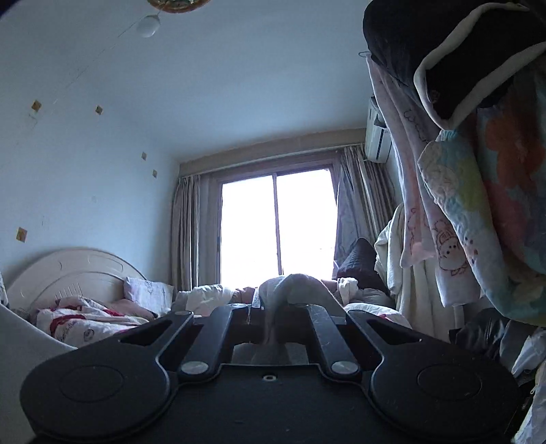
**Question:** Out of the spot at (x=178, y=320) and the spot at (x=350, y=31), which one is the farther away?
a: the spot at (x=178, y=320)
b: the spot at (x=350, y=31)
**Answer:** b

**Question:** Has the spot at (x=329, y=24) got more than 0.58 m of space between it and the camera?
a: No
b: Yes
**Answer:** b

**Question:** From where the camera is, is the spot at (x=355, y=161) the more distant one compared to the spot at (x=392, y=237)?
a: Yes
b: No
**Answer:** a

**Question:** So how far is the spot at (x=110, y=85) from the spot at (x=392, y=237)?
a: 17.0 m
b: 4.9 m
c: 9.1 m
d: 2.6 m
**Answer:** d

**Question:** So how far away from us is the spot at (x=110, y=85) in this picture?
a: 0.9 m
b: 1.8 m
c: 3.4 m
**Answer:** b

